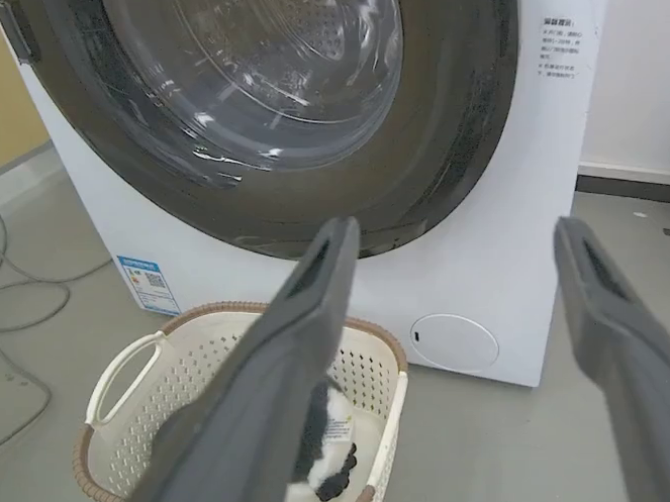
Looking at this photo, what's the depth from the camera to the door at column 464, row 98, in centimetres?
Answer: 36.5 centimetres
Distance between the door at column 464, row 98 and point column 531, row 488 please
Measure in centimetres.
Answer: 45.5 centimetres
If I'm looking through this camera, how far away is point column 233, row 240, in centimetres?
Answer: 58.4 centimetres
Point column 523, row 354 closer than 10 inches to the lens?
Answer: no
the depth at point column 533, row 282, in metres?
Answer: 0.503 metres
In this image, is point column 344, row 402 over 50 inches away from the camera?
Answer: no
